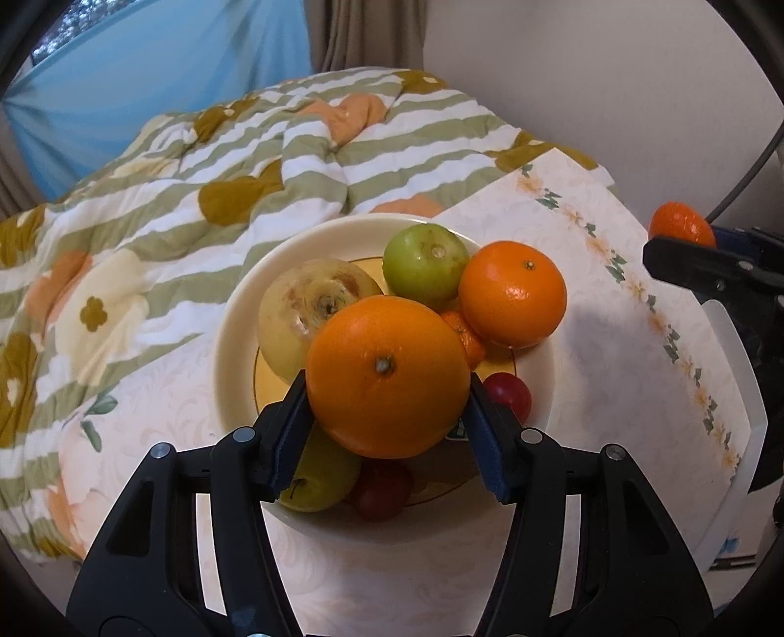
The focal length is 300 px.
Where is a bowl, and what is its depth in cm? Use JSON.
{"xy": [243, 379], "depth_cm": 16.0}
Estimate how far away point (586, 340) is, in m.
0.195
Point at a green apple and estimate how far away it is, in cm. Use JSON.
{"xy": [328, 470], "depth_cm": 10.9}
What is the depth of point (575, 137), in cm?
64.8
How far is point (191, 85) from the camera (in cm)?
75.9
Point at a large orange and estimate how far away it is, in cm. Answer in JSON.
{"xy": [387, 375], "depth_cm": 8.4}
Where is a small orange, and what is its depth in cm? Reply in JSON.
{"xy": [513, 290], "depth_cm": 13.0}
